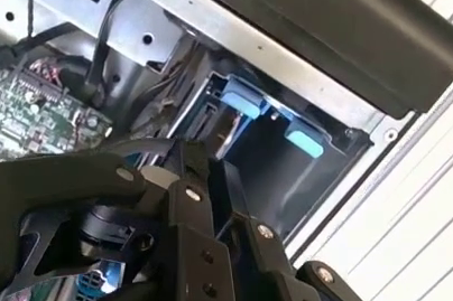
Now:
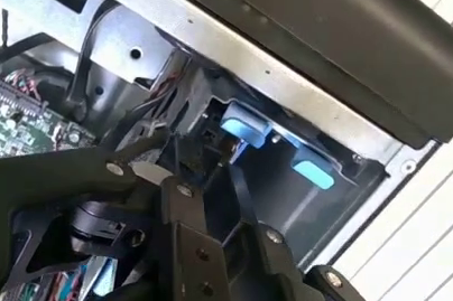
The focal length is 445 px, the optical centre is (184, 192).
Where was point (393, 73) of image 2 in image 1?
[373, 48]
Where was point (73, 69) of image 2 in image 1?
[91, 56]
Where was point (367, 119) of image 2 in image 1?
[351, 91]
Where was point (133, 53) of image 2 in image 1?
[146, 38]
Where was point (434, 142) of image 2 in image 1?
[413, 113]
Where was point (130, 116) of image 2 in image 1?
[143, 97]
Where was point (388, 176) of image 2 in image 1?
[372, 144]
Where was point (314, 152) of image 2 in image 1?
[306, 124]
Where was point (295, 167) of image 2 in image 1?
[288, 137]
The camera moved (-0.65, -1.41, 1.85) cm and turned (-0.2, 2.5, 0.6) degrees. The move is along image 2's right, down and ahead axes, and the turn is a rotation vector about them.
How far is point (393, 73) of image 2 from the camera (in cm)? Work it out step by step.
Match in image 1: (373, 48)
Lens distortion: small
With the camera's turn undone = (373, 48) rotated by (0.2, -2.5, -0.6) degrees = (349, 47)
Disparity in x = 349 - 393 = -44 px
Pixels from centre = 349 - 184 = 165 px
Depth = (focal length · move right - pixels from centre · move ahead) / disparity = (445 · (-0.65) - 165 · 1.85) / (-44) = (-289.25 - 305.25) / (-44) = -594.5 / (-44) = 13.5 cm
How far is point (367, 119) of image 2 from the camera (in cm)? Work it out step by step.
Match in image 1: (351, 91)
Lens distortion: small
With the camera's turn undone = (351, 91) rotated by (0.2, -2.5, -0.6) degrees = (328, 89)
Disparity in x = 328 - 367 = -39 px
Pixels from centre = 328 - 184 = 144 px
Depth = (focal length · move right - pixels from centre · move ahead) / disparity = (445 · (-0.65) - 144 · 1.85) / (-39) = (-289.25 - 266.4) / (-39) = -555.65 / (-39) = 14.2 cm
